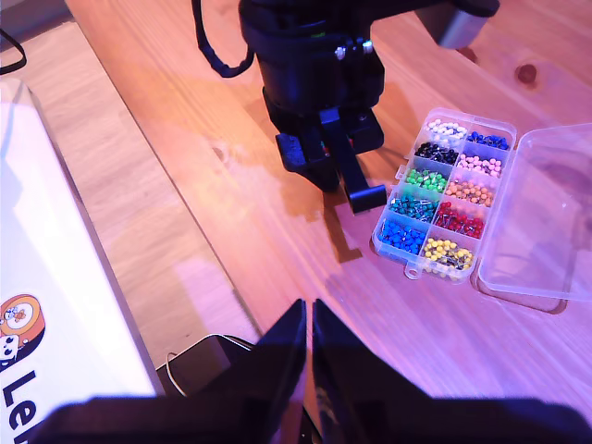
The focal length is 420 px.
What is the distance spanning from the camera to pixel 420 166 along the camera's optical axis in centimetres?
30.7

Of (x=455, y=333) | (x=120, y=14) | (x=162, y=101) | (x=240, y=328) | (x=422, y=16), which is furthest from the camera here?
(x=240, y=328)

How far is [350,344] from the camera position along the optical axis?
0.325ft

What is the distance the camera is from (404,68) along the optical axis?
0.370 m

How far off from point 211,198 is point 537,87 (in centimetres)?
27.7

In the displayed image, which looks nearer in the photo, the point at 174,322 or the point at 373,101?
the point at 373,101

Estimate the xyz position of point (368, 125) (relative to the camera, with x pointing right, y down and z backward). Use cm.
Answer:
(3.6, -5.4, -22.7)

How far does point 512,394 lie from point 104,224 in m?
1.321

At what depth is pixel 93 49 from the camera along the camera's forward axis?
44.9 cm

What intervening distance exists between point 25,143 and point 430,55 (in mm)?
367

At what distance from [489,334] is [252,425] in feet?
0.741

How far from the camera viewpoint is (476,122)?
12.84 inches

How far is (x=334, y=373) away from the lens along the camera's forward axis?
8.8cm

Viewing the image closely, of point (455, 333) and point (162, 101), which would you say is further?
point (162, 101)

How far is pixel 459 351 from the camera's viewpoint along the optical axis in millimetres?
246

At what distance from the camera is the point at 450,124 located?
0.321m

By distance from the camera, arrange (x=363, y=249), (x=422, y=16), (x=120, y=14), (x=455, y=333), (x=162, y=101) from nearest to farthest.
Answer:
(x=422, y=16)
(x=455, y=333)
(x=363, y=249)
(x=162, y=101)
(x=120, y=14)

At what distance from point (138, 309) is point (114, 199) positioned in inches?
16.04

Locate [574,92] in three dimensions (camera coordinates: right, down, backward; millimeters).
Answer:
(216, -104, -332)

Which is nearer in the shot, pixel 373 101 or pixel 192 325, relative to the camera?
pixel 373 101

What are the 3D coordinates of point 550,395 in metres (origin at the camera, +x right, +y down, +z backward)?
(0.135, 0.093, -0.229)

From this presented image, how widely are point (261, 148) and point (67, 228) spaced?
0.524 ft

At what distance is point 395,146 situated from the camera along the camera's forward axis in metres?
0.328
